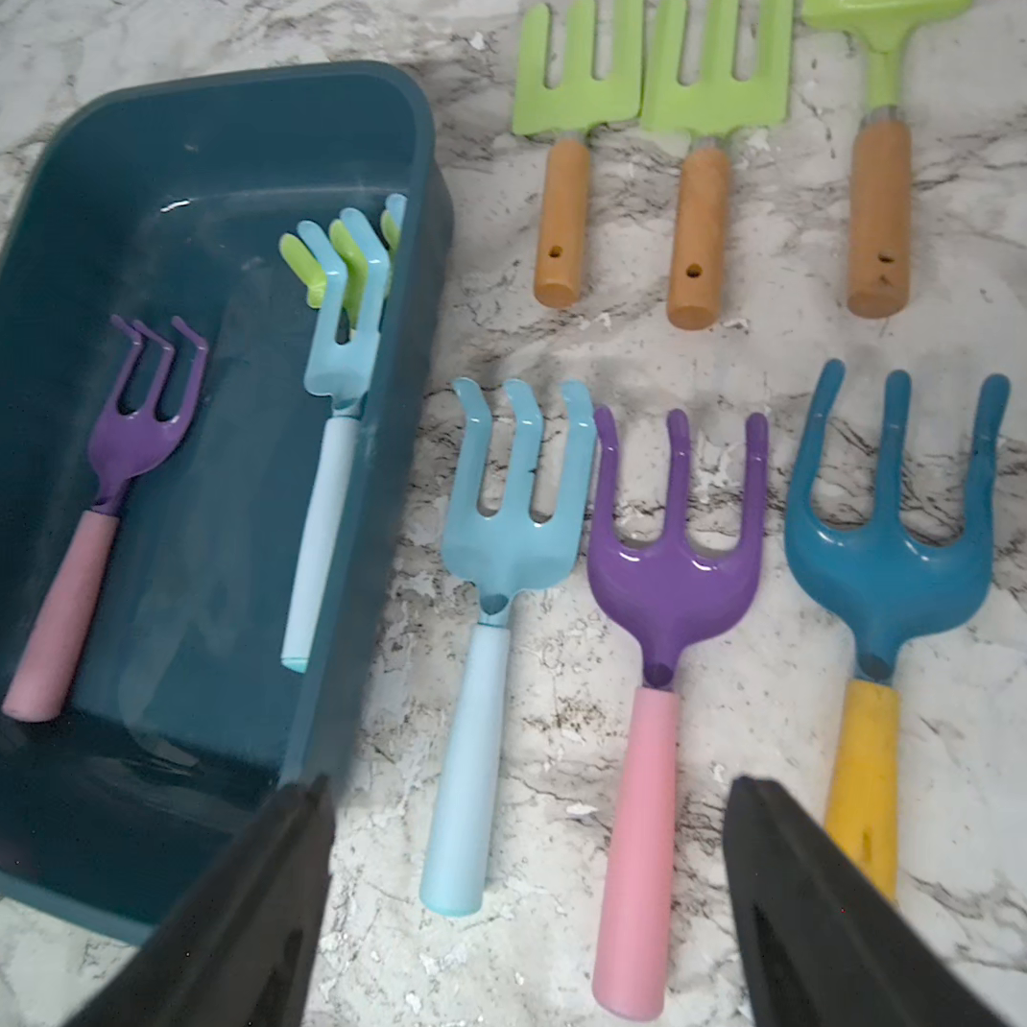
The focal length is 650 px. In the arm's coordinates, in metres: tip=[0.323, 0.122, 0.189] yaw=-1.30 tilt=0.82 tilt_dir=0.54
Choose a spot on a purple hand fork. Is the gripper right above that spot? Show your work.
Purple hand fork: at (131, 440)
Where the gripper would land: (631, 743)
Offset right in the picture ≈ -0.271 m
Offset up in the picture ≈ 0.139 m
Picture right, in the arm's axes = (cos(yaw), sin(yaw)) = (cos(-1.30), sin(-1.30)) = (0.267, -0.964)
Picture up, in the arm's axes = (-sin(yaw), cos(yaw)) = (0.964, 0.267)
Move = offset right · picture right + offset up · picture up = -0.271 · (0.267, -0.964) + 0.139 · (0.964, 0.267) = (0.062, 0.298) m
Target = tip + move = (0.323, 0.122) + (0.062, 0.298) = (0.385, 0.420) m
Length of the move = √(0.062² + 0.298²) = 0.304 m
Lined up (within 0.02 m)? 0.304 ≥ 0.02, so no
